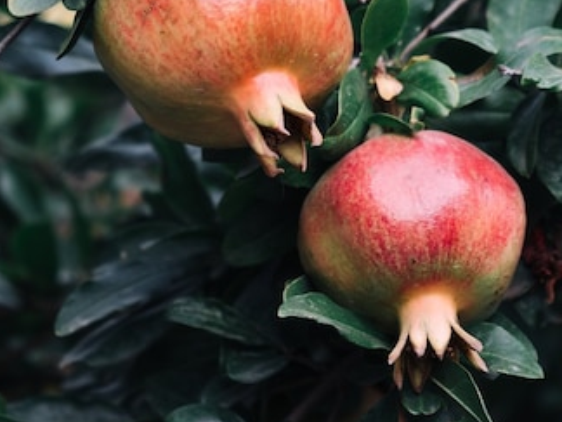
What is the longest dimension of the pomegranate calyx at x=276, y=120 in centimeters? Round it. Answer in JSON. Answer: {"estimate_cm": 3}
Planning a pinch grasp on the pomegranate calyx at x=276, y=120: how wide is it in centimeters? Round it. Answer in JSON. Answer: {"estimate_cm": 2}
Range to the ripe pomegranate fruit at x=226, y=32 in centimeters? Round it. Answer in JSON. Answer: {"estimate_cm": 51}
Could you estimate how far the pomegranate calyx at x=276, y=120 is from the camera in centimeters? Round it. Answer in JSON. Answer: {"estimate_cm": 51}
